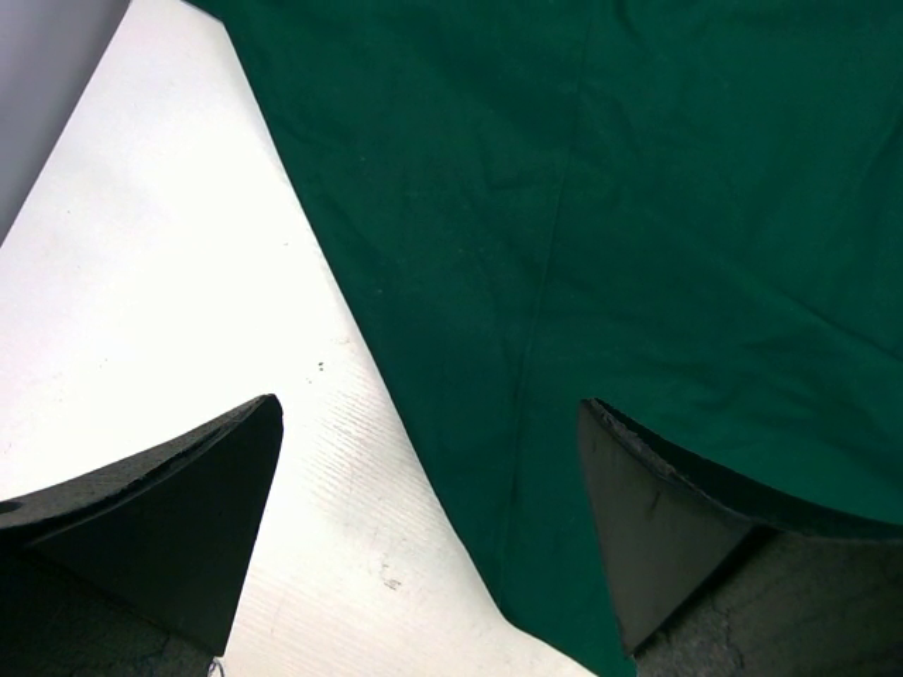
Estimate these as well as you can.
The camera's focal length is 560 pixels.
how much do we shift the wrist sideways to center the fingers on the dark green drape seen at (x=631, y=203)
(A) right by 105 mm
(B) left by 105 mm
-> A
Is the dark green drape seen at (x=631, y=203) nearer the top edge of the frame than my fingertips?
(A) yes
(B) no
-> A
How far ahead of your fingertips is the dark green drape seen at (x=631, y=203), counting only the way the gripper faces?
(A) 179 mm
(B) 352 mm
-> A
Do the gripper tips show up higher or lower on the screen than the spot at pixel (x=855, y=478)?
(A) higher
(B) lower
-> A
